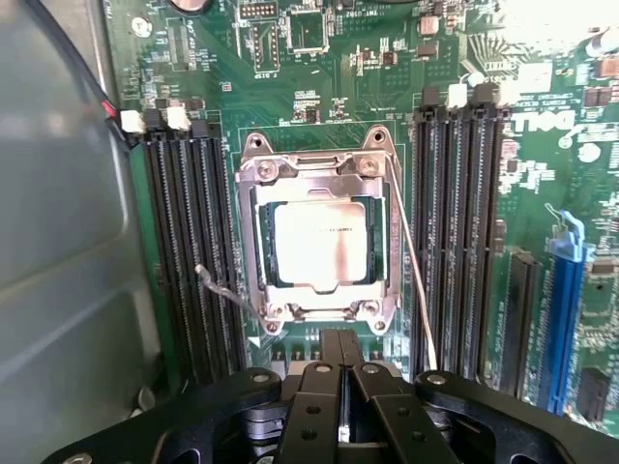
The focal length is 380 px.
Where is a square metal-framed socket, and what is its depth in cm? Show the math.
Pixel: (321, 227)
Opposite edges: (318, 151), (318, 321)
Apparent size = 321 - 151 = 170 px
True size ≈ 8.4 cm
Depth = focal length × true size / apparent size = 380 × 8.4 / 170 = 18.8 cm
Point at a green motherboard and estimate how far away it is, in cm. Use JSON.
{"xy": [304, 72], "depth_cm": 16.7}
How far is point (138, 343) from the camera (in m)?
0.195
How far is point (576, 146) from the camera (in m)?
0.167
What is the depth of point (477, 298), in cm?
18.7
